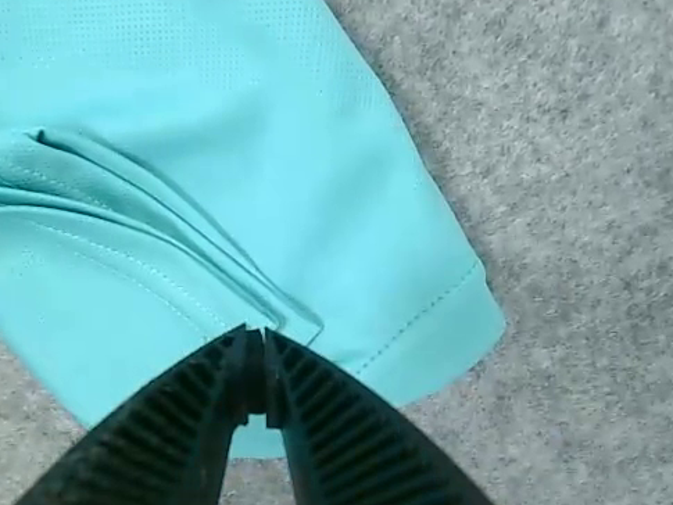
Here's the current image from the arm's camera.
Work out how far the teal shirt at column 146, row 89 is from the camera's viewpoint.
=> Somewhere near 17.9 centimetres.
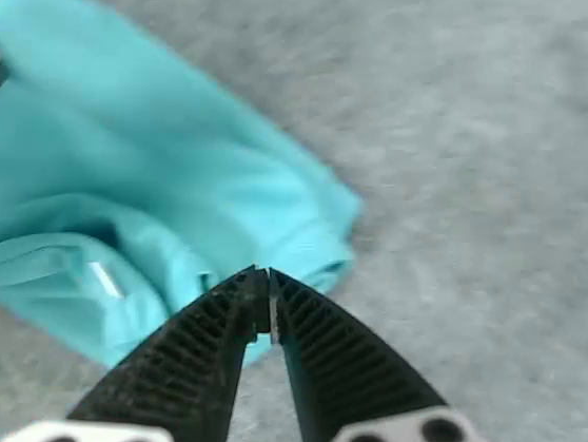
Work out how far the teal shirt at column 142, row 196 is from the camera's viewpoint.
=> Somewhere near 22.4 centimetres.
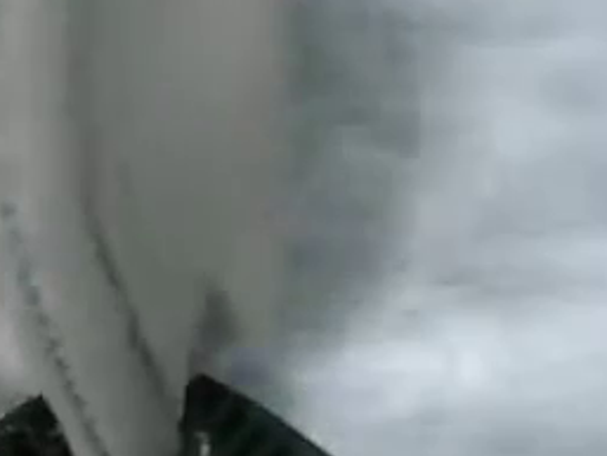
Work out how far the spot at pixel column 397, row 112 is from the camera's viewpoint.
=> Somewhere near 12.1 centimetres.
